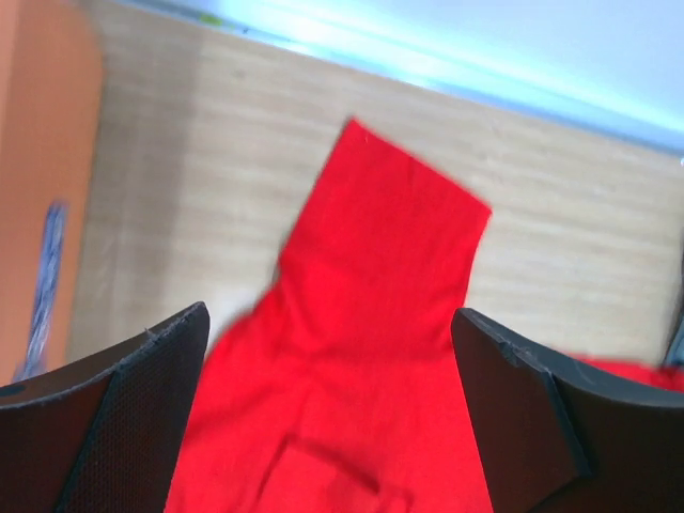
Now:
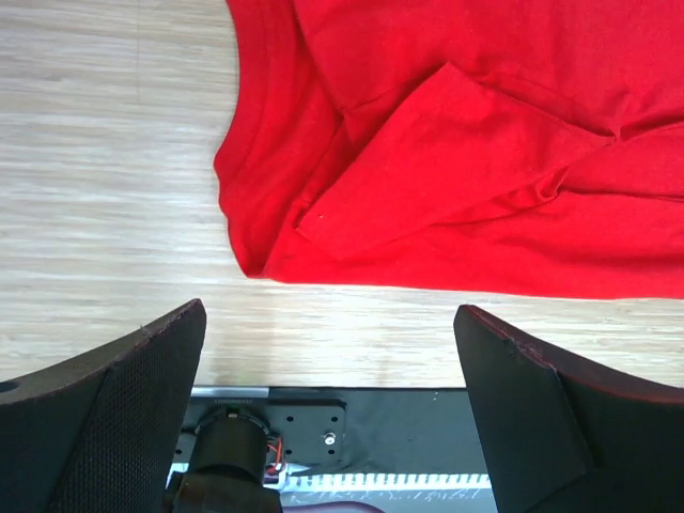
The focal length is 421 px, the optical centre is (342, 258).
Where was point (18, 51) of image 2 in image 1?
out of view
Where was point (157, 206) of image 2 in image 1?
out of view
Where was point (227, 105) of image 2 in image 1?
out of view
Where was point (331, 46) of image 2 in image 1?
out of view
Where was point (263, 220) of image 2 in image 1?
out of view
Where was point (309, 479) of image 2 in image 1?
out of view
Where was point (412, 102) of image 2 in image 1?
out of view
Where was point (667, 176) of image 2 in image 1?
out of view
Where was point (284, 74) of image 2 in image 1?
out of view
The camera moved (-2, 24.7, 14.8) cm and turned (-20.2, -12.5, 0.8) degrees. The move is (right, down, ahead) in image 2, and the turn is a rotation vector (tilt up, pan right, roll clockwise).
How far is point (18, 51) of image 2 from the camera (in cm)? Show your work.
Match in image 1: out of view, so can't triangulate
Estimated depth ≈ 26.1 cm
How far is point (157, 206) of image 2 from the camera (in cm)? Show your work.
Match in image 1: out of view, so can't triangulate
Estimated depth ≈ 30.5 cm
